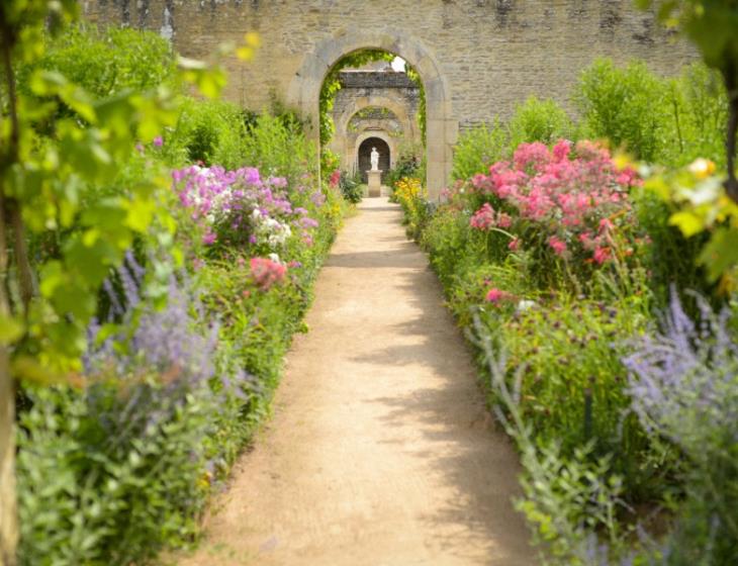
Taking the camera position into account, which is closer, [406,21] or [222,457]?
[222,457]

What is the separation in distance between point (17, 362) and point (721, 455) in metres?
2.10

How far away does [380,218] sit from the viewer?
1702 cm

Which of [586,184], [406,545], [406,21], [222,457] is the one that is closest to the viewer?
[406,545]

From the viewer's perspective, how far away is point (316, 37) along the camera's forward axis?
1154 centimetres

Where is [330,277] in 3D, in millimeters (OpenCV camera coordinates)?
(-443, -63, 9359)

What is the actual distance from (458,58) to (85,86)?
20.2 ft

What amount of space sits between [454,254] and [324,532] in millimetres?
4993

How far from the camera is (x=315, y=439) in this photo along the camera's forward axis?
4.54 meters

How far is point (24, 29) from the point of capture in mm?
2775

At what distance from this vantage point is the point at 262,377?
4660 millimetres

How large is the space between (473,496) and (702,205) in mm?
2286

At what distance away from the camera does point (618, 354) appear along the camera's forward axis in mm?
3791

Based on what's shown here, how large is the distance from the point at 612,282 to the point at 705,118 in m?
2.62

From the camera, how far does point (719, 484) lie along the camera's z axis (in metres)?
2.61

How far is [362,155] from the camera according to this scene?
112 feet

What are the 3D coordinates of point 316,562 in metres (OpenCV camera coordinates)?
(-0.20, 1.09, 3.21)

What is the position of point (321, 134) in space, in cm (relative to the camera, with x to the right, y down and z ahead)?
(-75, -237, 1312)

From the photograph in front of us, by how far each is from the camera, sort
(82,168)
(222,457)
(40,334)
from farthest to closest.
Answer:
1. (222,457)
2. (40,334)
3. (82,168)

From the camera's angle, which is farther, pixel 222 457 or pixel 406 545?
pixel 222 457

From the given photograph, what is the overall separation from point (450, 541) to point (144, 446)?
1.29 metres

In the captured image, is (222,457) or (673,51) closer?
(222,457)

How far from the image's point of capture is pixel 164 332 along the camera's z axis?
3.22 metres
